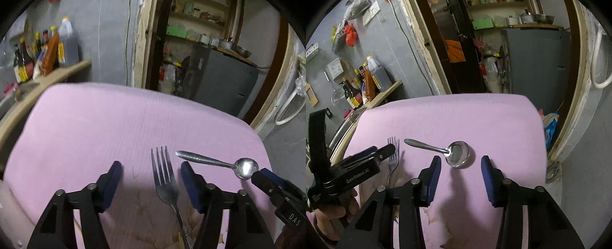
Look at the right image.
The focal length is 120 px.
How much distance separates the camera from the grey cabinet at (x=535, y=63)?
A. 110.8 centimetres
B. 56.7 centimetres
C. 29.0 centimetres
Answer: B.
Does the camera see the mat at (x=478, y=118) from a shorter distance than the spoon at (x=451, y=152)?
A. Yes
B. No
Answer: B.
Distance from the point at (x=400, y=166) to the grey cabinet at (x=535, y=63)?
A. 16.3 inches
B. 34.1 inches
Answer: B.
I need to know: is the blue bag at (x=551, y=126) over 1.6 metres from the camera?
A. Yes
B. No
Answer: B.
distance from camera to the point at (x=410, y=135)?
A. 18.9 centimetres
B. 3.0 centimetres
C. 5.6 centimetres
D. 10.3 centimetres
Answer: A.
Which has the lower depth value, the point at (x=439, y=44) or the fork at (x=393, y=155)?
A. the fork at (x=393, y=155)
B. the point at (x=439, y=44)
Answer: A.
